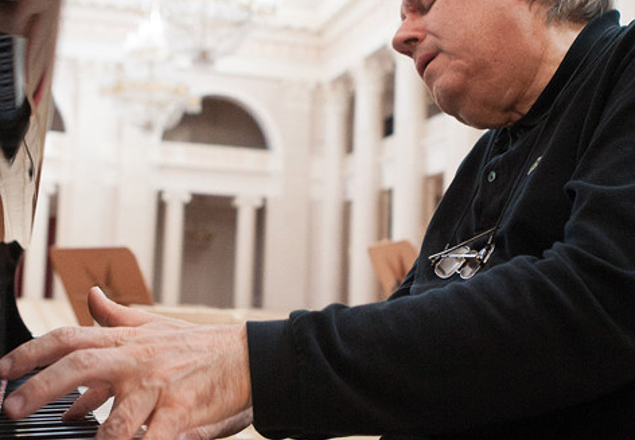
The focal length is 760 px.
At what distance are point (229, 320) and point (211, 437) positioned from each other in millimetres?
4395

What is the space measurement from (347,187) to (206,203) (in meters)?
5.36

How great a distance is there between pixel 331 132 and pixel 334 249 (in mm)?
2540

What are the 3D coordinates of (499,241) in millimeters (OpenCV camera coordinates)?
(242, 29, 1007)

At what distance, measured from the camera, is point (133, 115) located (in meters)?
11.0

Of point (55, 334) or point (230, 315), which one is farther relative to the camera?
point (230, 315)

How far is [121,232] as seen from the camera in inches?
601

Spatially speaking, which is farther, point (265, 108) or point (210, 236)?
point (210, 236)

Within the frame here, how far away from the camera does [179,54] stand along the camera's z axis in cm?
1034

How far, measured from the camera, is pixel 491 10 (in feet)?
4.10

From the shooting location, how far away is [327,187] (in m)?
16.5

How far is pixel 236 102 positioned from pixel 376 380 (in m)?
16.9

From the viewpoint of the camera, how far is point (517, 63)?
1.24 metres

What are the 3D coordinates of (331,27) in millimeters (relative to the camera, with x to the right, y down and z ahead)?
(292, -4009, 15884)

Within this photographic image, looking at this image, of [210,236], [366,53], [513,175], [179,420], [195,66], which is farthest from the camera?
[210,236]

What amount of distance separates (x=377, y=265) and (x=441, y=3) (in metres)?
4.59

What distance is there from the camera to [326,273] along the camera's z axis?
642 inches

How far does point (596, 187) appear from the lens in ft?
2.51

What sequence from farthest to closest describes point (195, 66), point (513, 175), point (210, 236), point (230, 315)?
point (210, 236)
point (195, 66)
point (230, 315)
point (513, 175)

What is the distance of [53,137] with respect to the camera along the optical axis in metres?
15.1

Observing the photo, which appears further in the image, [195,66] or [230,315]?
[195,66]

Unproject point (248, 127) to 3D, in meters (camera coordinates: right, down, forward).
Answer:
(-1.72, -2.31, 18.82)

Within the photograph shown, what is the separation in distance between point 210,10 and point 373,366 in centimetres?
861
